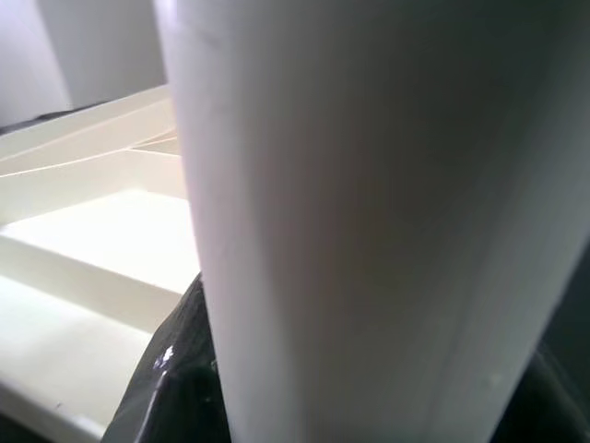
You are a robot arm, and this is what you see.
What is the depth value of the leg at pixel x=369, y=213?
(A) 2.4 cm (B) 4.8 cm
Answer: B
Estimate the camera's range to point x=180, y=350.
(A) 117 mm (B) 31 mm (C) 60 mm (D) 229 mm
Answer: C
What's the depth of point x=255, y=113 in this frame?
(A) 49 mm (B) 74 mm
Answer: A
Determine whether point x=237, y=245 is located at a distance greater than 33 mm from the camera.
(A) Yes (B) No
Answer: A
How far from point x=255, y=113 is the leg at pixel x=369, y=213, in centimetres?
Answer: 2.0 cm
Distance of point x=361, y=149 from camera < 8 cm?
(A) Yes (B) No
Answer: A
